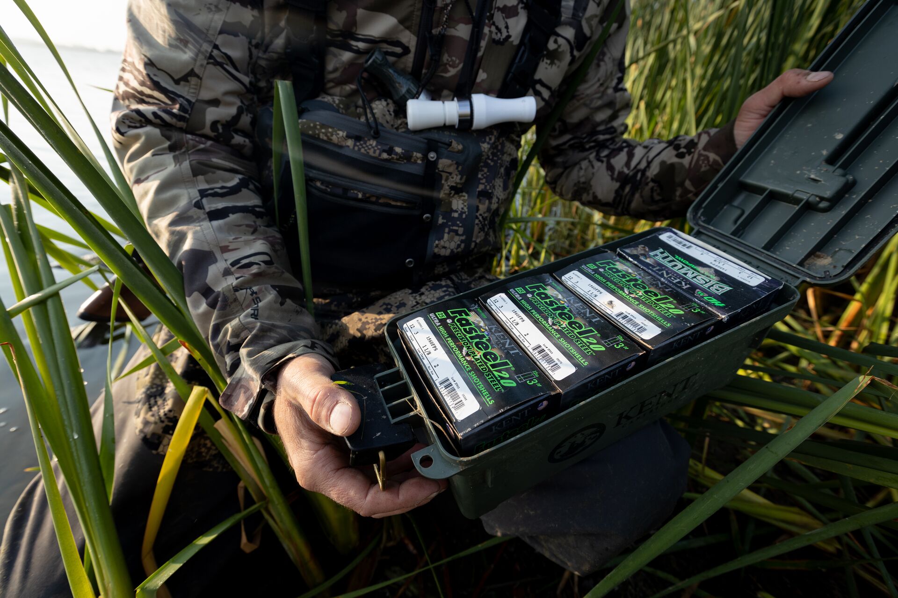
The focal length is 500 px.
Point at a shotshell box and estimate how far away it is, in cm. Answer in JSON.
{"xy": [640, 304], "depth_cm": 32.9}
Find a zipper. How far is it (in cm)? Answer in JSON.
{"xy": [365, 202], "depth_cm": 42.6}
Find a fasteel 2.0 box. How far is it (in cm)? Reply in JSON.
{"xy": [565, 337], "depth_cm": 31.3}
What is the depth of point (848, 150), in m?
0.380
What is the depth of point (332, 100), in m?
0.418
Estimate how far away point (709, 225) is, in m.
0.436
